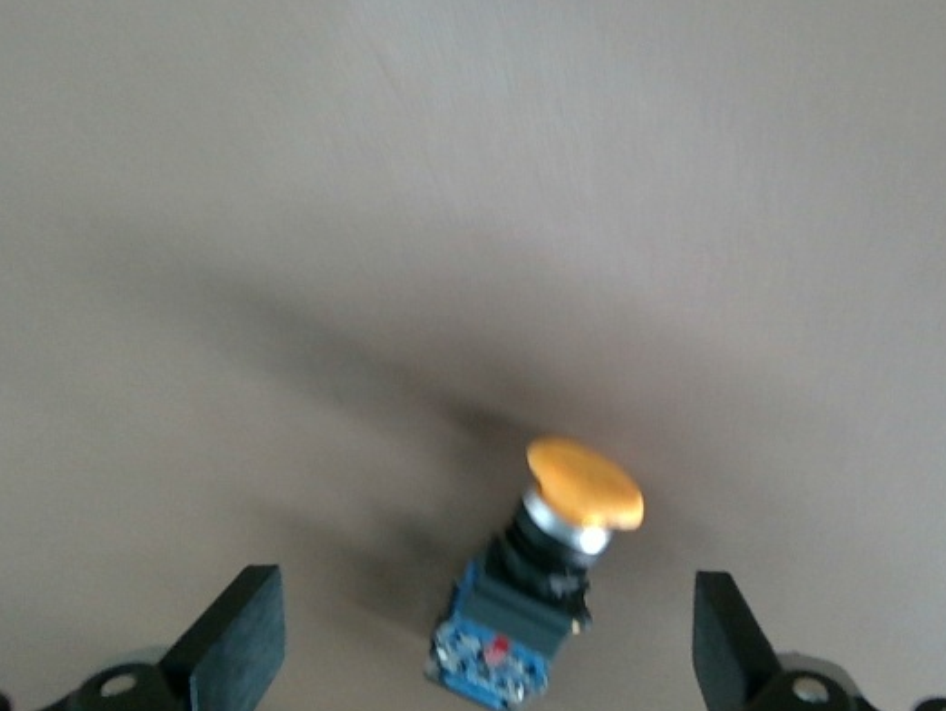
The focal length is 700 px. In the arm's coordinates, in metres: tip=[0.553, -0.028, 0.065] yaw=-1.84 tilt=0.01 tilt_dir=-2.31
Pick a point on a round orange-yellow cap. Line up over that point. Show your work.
Round orange-yellow cap: pixel (575, 516)
Where the gripper would land: (504, 489)
Gap right in the picture ≈ 0.022 m
Gap up in the picture ≈ 0.001 m
Picture right, in the arm's axes = (cos(yaw), sin(yaw)) = (cos(-1.84), sin(-1.84)) = (-0.266, -0.964)
Picture up, in the arm's axes = (-sin(yaw), cos(yaw)) = (0.964, -0.266)
Move = gap right * picture right + gap up * picture up = 0.022 * (-0.266, -0.964) + 0.001 * (0.964, -0.266) = (-0.005, -0.021) m
Goal = tip + move = (0.553, -0.028) + (-0.005, -0.021) = (0.548, -0.049) m
Distance to move = sqrt((-0.005)^2 + (-0.021)^2) = 0.022 m
Lined up already (within 0.02 m)? 0.022 >= 0.02, so no
